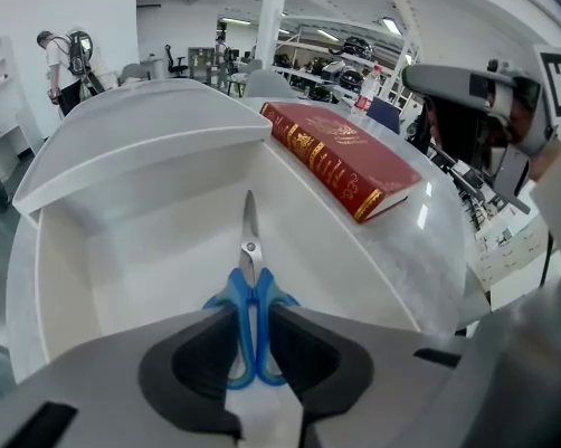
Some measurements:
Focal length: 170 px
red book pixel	(341,158)
